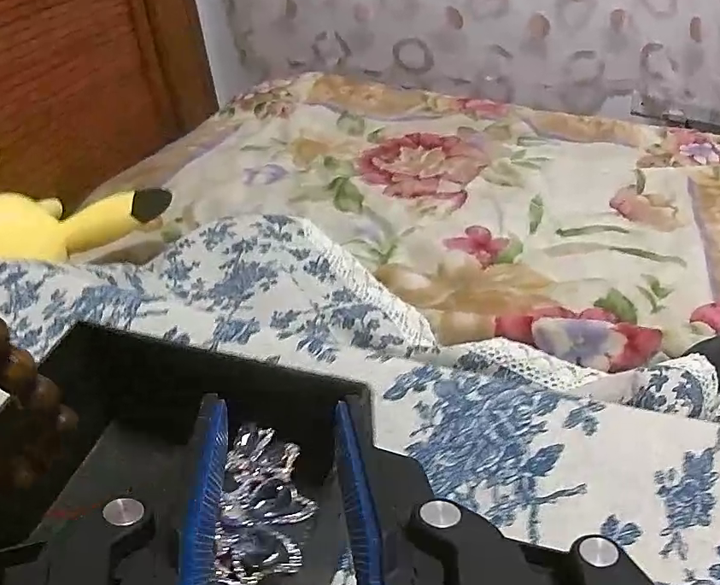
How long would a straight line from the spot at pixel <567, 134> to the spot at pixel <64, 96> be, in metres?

Roughly 1.078 m.

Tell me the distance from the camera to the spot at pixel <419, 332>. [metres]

Roughly 0.623 m.

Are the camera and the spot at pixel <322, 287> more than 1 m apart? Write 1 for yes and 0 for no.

0

